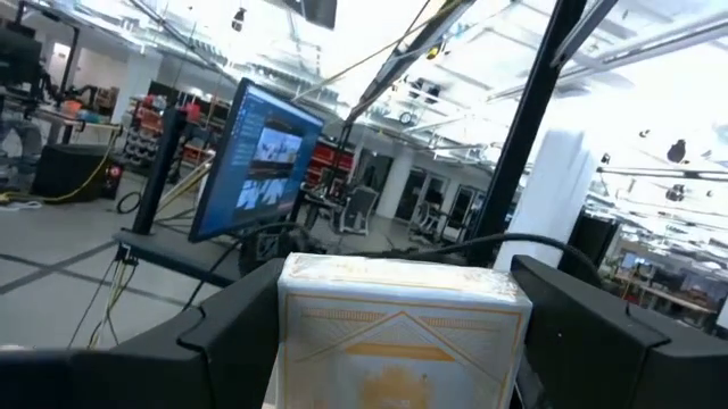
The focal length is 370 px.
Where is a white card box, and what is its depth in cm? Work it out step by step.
Position in the image: (403, 330)
Endpoints: (281, 330), (523, 336)
Span in pixels = sqrt((523 - 281)**2 + (336 - 330)**2) = 242 px
Real span ~ 6.1 cm
Distance from the camera = focal length * real span / span in pixels = 370 * 6.1 / 242 = 9.3 cm
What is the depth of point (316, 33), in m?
4.33
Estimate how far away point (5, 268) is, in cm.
253.1
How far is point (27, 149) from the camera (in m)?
3.96
